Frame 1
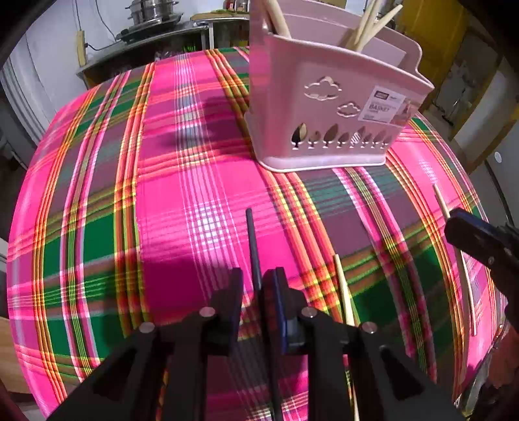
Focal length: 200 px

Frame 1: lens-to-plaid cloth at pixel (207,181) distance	0.153 m
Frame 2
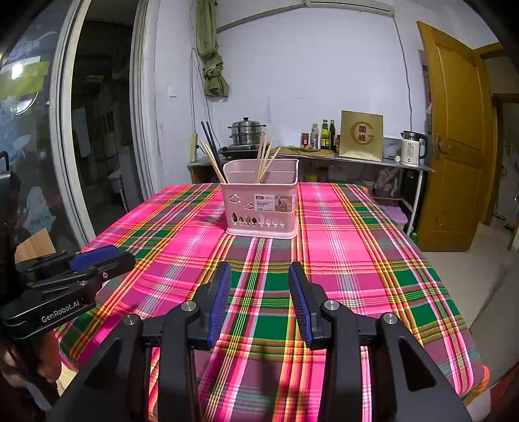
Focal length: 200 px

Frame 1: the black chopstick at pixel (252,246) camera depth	0.134 m
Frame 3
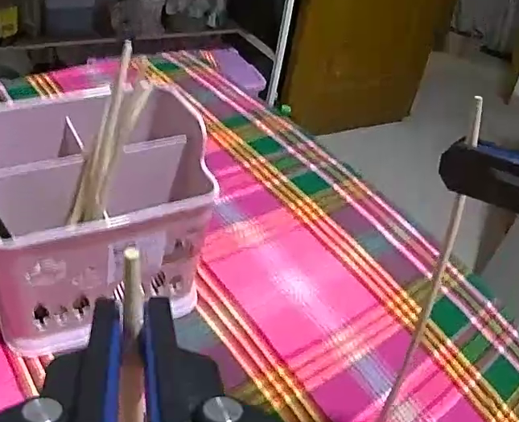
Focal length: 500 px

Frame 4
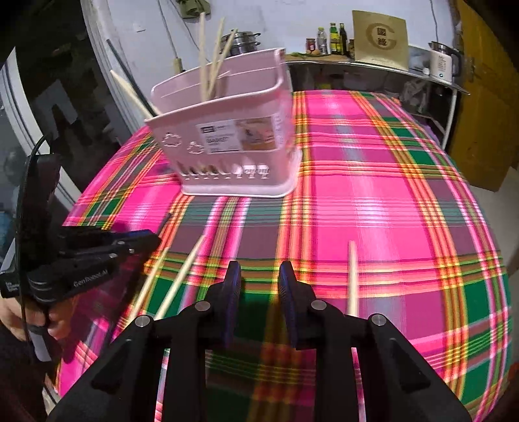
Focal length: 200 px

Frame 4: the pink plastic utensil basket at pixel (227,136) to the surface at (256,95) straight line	0.049 m
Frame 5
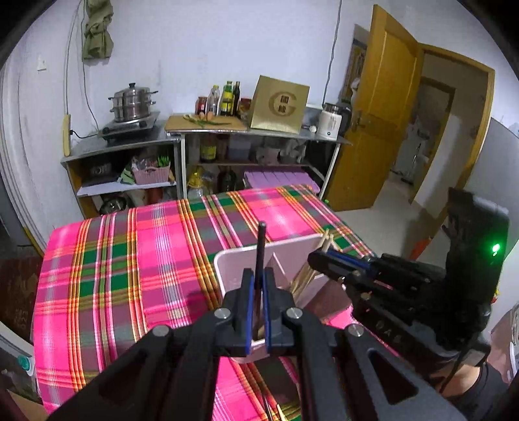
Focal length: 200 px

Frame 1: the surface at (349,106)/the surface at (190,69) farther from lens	The surface at (190,69)
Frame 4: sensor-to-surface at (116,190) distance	0.307 m
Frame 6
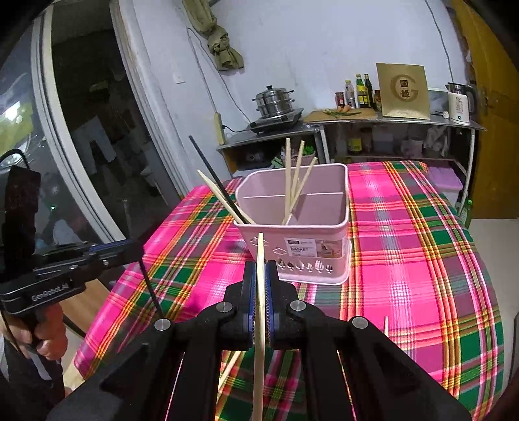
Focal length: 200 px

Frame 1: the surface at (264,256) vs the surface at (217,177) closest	The surface at (264,256)
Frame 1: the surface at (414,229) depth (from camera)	0.149 m
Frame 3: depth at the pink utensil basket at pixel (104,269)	0.291 m
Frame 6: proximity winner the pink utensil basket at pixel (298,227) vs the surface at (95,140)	The pink utensil basket at pixel (298,227)
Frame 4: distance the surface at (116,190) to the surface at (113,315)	0.248 m
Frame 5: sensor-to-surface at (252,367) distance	0.225 m
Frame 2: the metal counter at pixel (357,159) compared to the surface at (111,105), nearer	The metal counter at pixel (357,159)
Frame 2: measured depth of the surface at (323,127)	1.468 m
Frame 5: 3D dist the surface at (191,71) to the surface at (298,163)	1.094 m
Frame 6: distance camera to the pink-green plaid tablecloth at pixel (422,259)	0.224 m
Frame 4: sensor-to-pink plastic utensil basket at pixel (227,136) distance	0.165 m
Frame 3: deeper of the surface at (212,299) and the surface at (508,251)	The surface at (508,251)
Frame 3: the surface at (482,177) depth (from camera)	0.176 m
